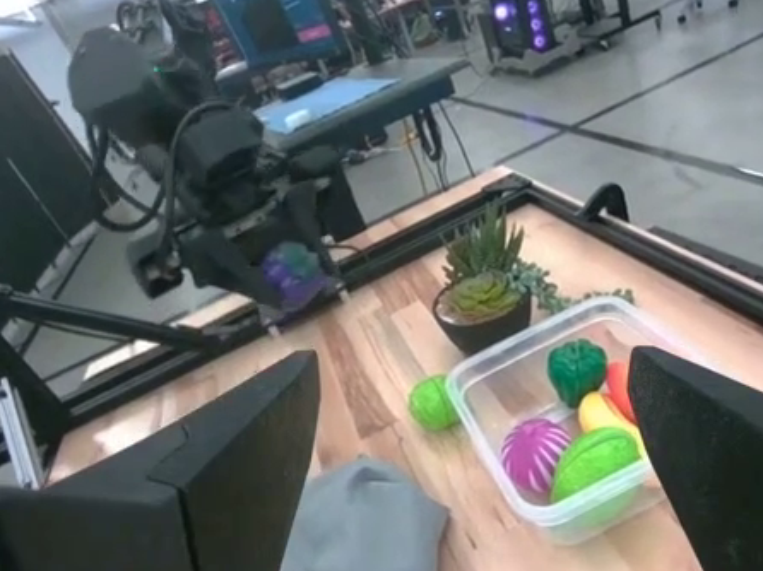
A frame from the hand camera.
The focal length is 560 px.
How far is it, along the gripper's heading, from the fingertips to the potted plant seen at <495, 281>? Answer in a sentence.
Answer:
Along the tool axis, the potted plant seen at <495, 281> sits beyond the tool tip by 41.0cm.
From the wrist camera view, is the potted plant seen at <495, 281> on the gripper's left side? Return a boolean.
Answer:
false
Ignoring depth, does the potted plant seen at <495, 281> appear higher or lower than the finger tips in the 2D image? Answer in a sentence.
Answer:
The potted plant seen at <495, 281> is higher in the 2D image.
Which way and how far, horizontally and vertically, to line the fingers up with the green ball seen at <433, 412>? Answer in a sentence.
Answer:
The horizontal and vertical correction to target the green ball seen at <433, 412> is 0.2cm to the left and 23.3cm down.
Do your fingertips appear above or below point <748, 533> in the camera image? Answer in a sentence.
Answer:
The fingertips appear above point <748, 533> in the camera image.
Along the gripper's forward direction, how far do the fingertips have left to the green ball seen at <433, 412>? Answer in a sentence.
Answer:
Measured along the approach axis, the fingertips are short of the green ball seen at <433, 412> by 32.2cm.
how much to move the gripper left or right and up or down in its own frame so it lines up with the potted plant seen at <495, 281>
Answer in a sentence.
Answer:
Aligning the claw with the potted plant seen at <495, 281> in the tool frame takes 5.9cm to the right and 14.2cm down.
